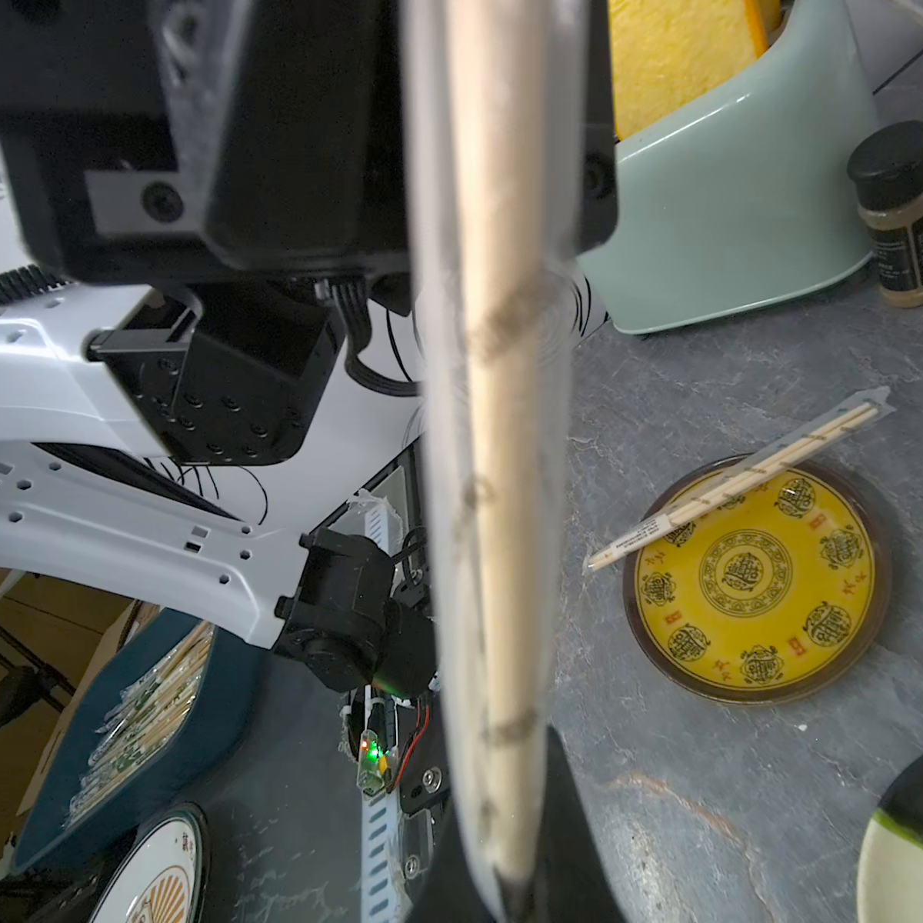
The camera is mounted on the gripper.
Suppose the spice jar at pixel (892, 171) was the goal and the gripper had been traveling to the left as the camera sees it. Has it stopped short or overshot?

overshot

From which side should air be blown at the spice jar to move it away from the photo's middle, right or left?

left

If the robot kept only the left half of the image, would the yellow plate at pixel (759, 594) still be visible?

no

